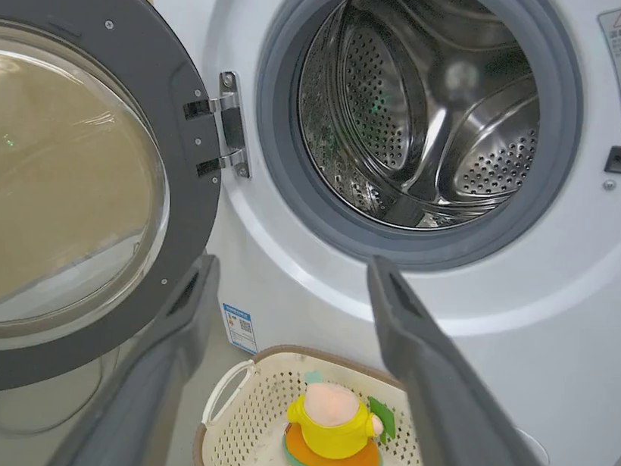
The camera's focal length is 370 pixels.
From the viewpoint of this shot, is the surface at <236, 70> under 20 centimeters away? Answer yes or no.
No.

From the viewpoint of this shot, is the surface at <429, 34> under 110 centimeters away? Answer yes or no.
Yes.

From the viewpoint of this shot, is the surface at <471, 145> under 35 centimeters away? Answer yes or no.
No.

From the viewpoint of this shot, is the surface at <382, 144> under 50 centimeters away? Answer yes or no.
No.

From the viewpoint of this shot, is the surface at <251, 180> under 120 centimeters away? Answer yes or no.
Yes.

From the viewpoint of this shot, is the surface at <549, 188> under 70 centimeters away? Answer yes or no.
Yes.

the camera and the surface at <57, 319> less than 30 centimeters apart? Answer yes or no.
No.

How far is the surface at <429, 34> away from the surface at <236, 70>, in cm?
39 centimeters.

